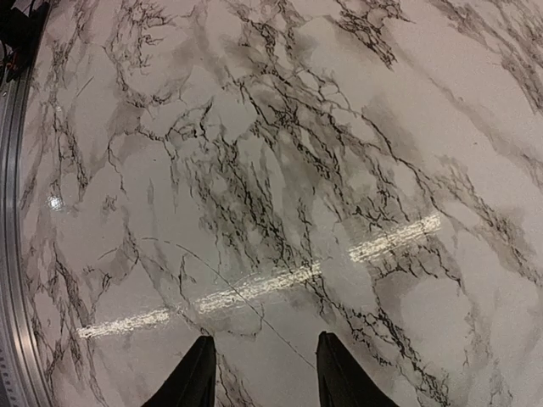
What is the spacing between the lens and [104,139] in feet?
0.748

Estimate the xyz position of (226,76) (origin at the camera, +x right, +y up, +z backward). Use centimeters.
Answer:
(-3.0, 9.6, -21.0)

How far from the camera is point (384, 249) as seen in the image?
0.158m

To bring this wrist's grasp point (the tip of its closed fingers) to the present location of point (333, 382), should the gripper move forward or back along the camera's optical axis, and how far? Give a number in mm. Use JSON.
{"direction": "back", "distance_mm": 18}

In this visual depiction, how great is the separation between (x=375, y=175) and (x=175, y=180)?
0.134 metres

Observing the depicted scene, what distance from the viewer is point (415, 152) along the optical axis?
16.5 centimetres

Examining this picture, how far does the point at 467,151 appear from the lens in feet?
0.512

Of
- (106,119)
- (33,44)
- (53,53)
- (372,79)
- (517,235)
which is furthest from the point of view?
(33,44)

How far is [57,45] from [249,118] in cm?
35.2

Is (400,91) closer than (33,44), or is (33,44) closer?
(400,91)

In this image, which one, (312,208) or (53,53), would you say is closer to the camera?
(312,208)

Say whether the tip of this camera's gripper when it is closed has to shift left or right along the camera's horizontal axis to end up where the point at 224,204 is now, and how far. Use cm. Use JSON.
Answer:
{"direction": "left", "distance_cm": 2.7}

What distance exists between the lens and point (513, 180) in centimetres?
14.4

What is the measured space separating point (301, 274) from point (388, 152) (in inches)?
3.60

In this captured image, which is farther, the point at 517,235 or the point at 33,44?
the point at 33,44

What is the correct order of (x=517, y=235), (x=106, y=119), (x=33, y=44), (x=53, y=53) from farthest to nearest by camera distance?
1. (x=33, y=44)
2. (x=53, y=53)
3. (x=106, y=119)
4. (x=517, y=235)

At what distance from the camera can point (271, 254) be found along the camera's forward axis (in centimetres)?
17.3

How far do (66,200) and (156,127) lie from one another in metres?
0.112

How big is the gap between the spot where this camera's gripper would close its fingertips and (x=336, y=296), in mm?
76

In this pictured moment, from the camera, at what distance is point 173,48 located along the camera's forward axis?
23.2 cm

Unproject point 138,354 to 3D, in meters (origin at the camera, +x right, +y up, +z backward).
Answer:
(-0.091, -0.111, -0.178)

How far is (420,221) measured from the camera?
0.156m

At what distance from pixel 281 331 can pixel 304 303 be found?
0.86 inches

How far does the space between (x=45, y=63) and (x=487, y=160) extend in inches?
20.17

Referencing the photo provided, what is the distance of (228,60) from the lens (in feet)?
0.699

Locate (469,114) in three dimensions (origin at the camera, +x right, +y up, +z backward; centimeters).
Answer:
(14.0, 5.9, -16.0)

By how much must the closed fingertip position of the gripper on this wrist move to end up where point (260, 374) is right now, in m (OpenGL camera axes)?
(-0.004, -0.054, -0.064)
